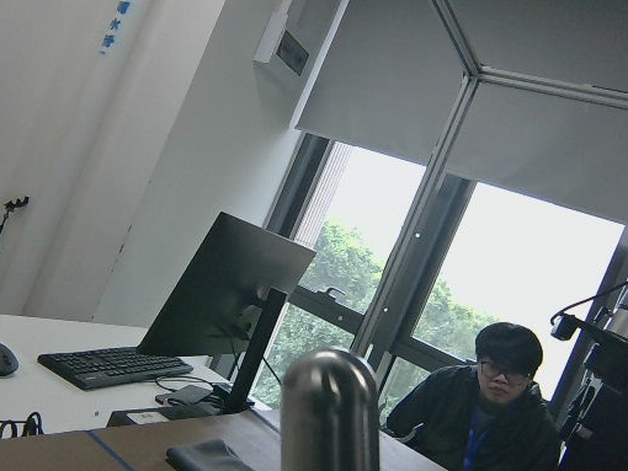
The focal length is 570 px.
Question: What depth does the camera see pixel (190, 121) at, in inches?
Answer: 96

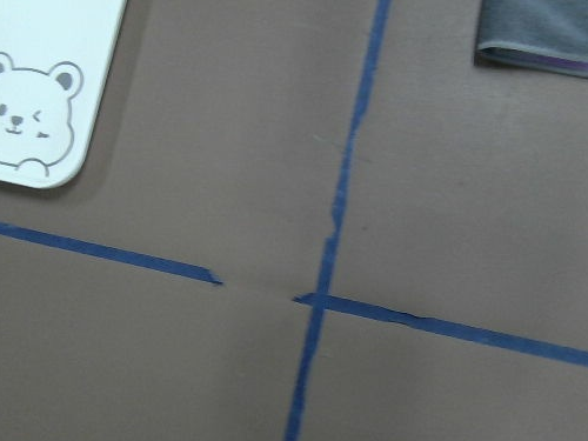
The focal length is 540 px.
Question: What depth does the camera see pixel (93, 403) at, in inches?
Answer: 16

